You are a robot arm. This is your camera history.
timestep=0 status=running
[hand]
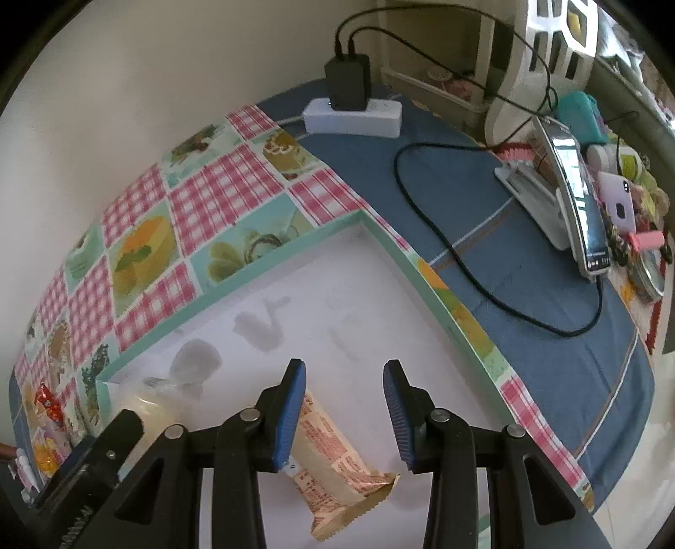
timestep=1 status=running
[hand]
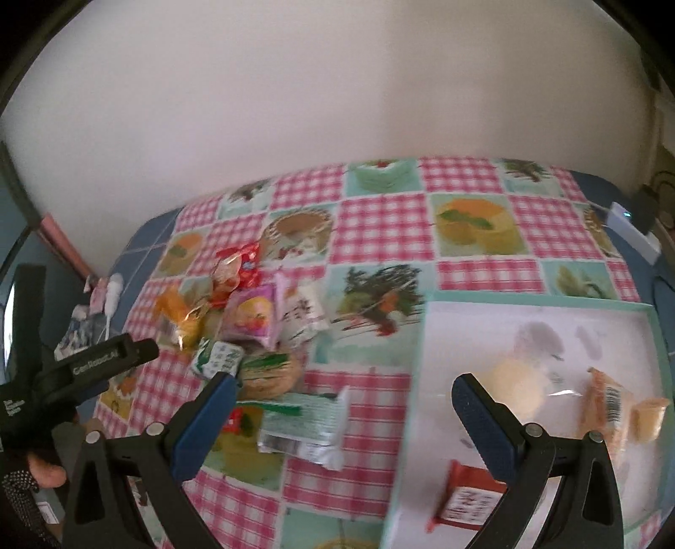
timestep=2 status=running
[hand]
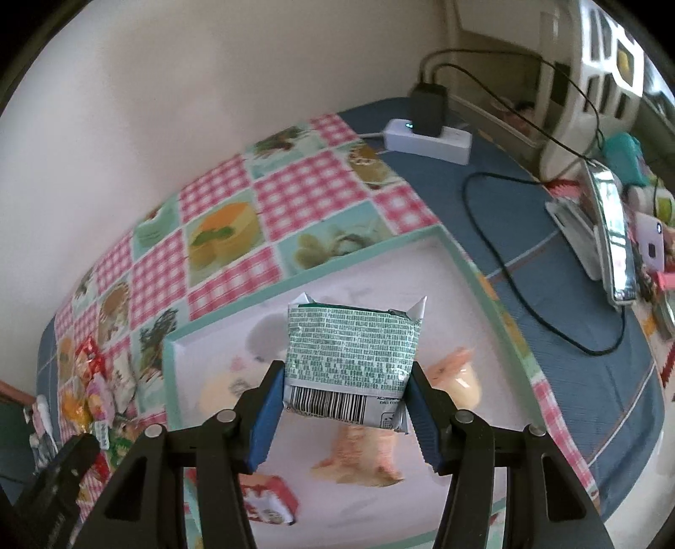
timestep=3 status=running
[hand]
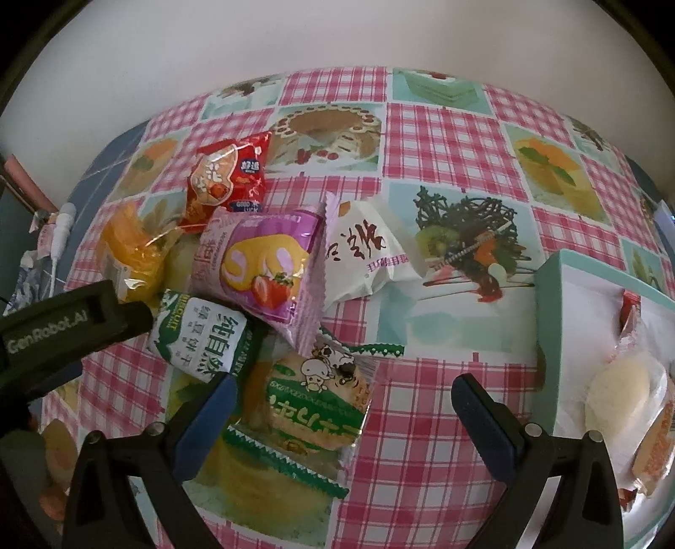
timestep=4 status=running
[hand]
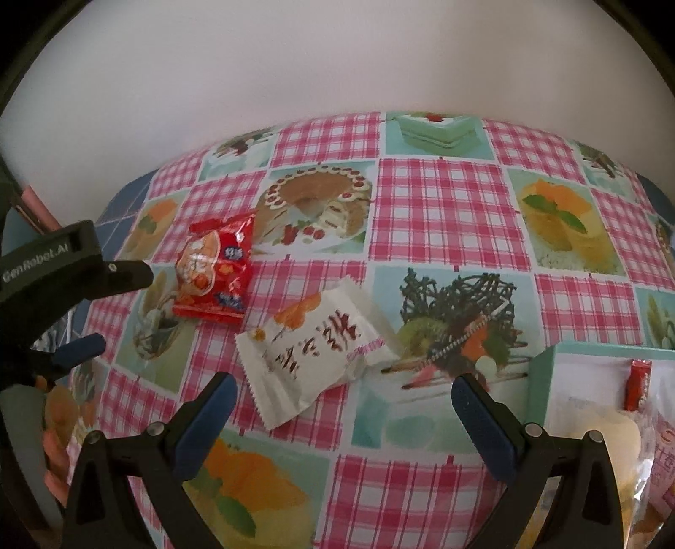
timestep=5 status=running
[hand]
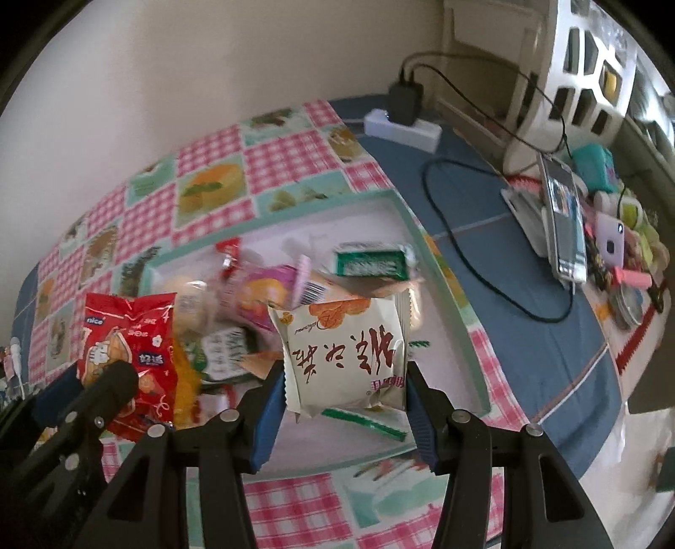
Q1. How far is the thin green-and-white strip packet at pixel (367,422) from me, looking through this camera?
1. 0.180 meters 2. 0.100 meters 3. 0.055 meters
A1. 1

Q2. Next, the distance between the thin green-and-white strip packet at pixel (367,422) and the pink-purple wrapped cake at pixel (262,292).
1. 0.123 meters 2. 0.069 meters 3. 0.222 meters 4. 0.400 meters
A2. 1

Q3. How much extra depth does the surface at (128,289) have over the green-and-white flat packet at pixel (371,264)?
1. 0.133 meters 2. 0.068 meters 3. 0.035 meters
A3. 2

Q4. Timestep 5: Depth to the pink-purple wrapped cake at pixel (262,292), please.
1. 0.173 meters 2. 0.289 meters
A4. 1

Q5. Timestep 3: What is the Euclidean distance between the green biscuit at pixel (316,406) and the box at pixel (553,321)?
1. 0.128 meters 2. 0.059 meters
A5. 1

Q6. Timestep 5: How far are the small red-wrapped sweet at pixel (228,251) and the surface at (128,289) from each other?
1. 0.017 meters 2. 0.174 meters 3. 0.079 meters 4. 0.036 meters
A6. 2

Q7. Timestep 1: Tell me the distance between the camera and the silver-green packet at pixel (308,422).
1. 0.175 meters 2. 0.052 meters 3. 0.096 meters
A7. 1

